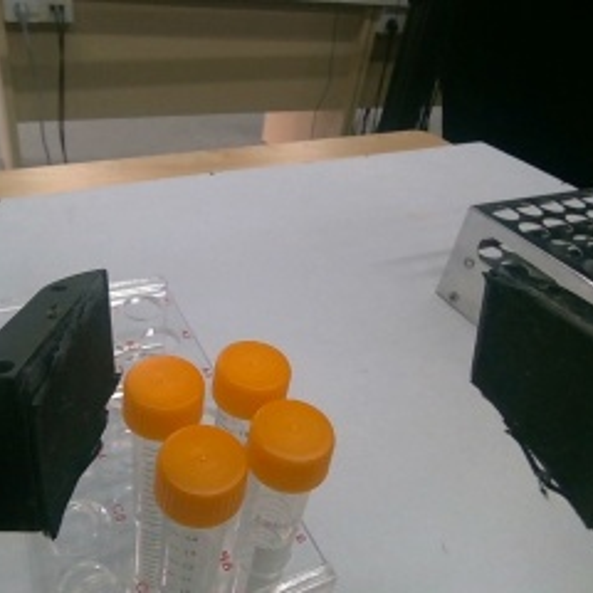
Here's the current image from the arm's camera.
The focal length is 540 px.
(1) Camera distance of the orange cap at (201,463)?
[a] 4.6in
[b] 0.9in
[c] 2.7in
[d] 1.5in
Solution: a
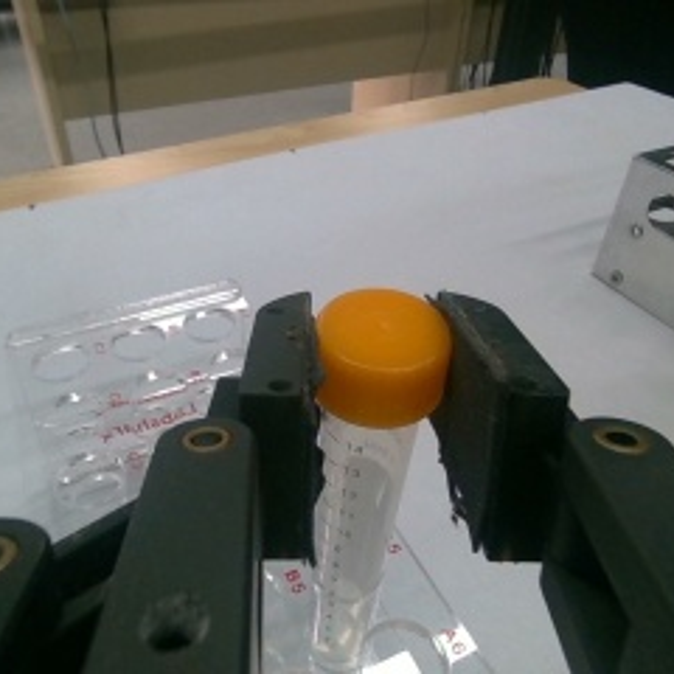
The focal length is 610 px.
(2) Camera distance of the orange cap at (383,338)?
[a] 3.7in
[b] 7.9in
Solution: a
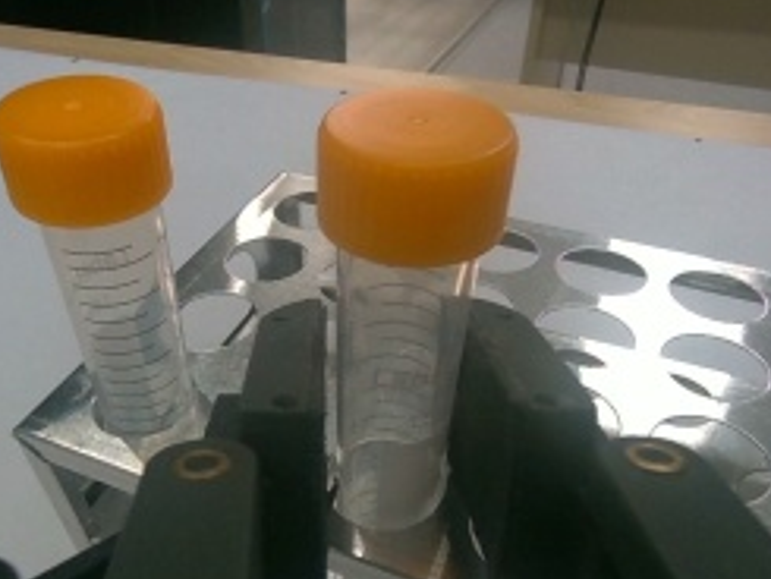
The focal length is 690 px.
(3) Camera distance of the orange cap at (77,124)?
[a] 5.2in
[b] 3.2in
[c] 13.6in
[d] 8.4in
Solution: b
